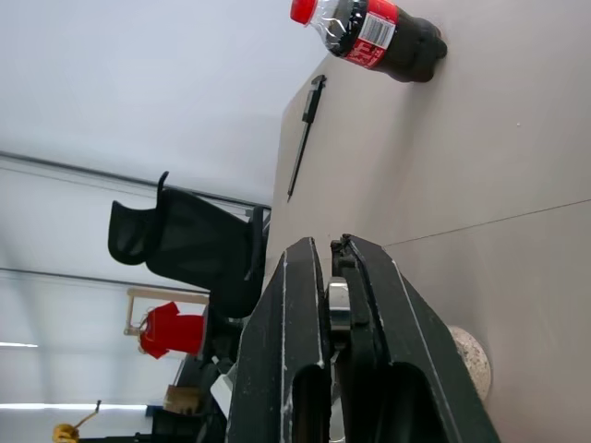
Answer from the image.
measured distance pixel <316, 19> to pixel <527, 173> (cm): 22.7
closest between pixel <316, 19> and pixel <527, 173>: pixel <527, 173>
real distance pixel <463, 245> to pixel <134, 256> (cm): 116.9
